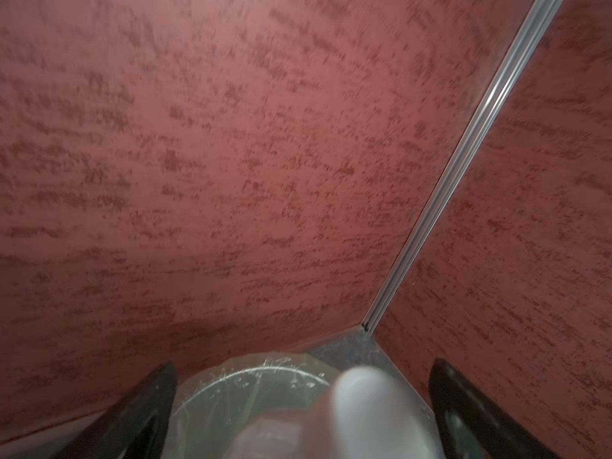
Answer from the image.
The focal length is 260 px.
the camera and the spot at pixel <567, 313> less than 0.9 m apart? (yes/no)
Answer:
yes
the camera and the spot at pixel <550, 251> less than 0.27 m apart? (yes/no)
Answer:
no
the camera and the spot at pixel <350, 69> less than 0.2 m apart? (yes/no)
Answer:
no
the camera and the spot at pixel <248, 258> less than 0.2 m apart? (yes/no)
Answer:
no
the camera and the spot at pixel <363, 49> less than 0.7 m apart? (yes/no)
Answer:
yes
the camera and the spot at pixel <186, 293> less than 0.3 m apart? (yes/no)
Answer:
no
